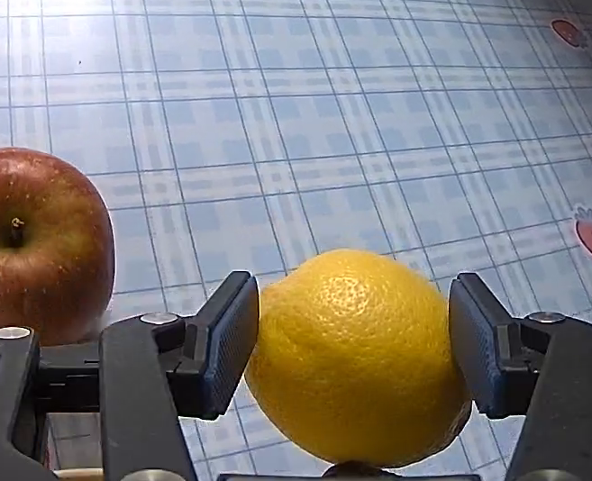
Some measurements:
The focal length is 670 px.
- Is the point at (65, 278) more than 0.4 meters from where the picture was taken?
- Nope
- Seen from the camera, which is farther off, the point at (46, 281) or the point at (156, 184)?
- The point at (156, 184)
- Distance of the point at (132, 0) from the lens? In meters, please.
- About 0.30 meters
